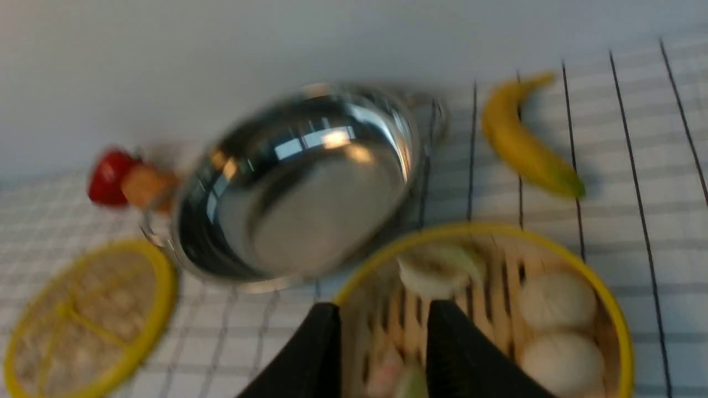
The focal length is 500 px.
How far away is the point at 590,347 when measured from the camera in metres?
0.32

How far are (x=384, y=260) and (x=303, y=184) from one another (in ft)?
0.68

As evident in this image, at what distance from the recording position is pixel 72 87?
67.0 centimetres

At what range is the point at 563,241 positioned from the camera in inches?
16.95

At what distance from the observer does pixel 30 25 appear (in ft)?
1.94

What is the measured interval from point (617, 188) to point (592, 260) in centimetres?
7.6

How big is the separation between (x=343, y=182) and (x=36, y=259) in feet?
1.57

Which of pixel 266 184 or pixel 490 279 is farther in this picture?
pixel 266 184

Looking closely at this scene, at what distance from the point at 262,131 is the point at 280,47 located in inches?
3.96

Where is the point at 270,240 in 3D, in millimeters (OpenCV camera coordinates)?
(-105, 37, 560)

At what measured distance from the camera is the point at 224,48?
59.3 centimetres

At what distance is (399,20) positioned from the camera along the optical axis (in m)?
0.54

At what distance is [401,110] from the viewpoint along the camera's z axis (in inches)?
19.84

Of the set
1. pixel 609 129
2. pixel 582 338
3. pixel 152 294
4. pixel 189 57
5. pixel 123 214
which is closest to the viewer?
pixel 582 338

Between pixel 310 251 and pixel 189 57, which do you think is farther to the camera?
pixel 189 57

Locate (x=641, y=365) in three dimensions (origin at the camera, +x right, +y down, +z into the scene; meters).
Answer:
(0.194, 0.111, 0.354)

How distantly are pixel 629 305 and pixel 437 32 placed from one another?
335 millimetres

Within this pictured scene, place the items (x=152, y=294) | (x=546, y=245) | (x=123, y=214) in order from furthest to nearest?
(x=123, y=214), (x=152, y=294), (x=546, y=245)

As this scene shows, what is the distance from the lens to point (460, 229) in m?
0.41

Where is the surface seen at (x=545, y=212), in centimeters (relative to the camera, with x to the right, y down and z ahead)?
(16.3, 0.4, 45.3)

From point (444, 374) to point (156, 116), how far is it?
0.70 metres

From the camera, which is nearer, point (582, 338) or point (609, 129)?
point (582, 338)

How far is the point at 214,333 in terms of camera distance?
1.696ft
